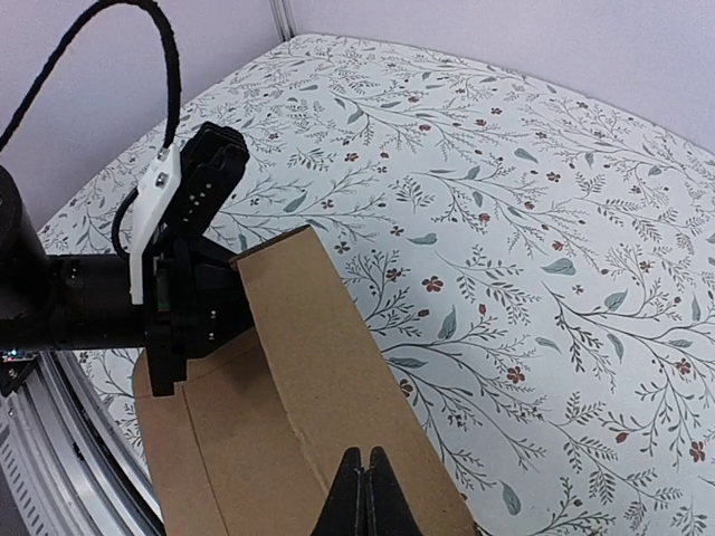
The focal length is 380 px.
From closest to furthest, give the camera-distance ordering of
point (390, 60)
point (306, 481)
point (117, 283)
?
1. point (117, 283)
2. point (306, 481)
3. point (390, 60)

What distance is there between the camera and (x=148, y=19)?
19.87 inches

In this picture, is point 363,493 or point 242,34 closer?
point 363,493

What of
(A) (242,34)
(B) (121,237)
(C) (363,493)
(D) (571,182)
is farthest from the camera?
(A) (242,34)

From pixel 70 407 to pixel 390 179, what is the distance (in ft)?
1.382

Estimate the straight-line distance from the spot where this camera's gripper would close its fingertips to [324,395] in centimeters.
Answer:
6.5

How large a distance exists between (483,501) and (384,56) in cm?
65.7

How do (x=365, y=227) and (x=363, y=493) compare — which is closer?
(x=363, y=493)

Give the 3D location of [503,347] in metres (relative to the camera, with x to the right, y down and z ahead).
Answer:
(0.113, 0.065, 0.281)

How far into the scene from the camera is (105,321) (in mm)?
177

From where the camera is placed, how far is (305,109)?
0.522m

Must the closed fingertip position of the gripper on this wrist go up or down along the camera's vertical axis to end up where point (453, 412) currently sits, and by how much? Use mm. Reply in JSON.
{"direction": "down", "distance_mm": 54}

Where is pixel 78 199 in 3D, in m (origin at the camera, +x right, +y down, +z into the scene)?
(-0.453, -0.107, 0.495)

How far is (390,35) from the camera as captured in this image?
2.073 feet

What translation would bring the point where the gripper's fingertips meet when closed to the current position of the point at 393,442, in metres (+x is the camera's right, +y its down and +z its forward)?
(0.012, 0.016, 0.044)

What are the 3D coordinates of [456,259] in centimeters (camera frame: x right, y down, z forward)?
(8.7, -0.5, 33.5)

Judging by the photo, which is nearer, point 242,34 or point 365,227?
point 365,227

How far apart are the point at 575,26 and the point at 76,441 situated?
793mm

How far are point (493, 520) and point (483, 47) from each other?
0.643m

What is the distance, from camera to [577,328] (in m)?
0.279

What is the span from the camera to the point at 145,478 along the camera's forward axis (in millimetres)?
250

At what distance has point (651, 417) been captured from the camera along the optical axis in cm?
22.3

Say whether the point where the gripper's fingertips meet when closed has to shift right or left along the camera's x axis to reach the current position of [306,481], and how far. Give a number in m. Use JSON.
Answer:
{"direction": "left", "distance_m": 0.034}

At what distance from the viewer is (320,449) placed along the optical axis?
0.138 m

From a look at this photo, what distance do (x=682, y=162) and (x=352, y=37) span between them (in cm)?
63.7

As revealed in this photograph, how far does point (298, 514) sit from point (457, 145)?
0.406 m

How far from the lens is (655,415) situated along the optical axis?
8.75 inches
